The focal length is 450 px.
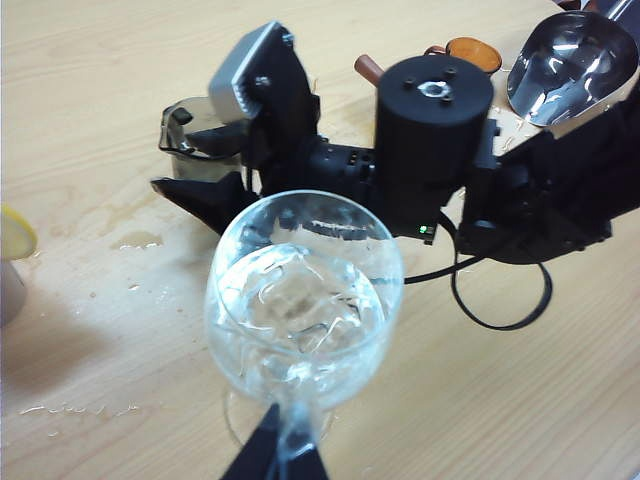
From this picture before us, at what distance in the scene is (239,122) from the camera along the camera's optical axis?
25.4cm

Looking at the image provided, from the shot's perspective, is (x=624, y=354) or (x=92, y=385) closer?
(x=92, y=385)

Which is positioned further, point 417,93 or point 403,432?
point 403,432

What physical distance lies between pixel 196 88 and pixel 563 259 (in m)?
0.400

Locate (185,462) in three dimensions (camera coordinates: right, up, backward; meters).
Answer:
(-0.092, -0.142, -0.293)

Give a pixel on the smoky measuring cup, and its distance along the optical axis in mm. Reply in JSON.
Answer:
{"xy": [198, 170], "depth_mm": 316}

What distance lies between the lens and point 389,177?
263mm

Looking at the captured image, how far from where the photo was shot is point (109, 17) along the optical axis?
51.8 cm

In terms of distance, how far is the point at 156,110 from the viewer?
1.484ft

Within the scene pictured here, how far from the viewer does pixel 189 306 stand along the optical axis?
0.349 meters

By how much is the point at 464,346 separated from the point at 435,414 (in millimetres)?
61

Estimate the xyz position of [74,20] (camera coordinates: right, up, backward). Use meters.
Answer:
(-0.283, 0.246, -0.507)

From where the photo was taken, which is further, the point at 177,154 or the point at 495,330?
the point at 495,330

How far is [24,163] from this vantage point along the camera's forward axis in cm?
39.8

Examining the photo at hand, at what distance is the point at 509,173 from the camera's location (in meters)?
0.273

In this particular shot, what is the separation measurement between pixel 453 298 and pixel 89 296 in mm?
288

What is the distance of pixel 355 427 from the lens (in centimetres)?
31.8

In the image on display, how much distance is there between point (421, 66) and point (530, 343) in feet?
0.809
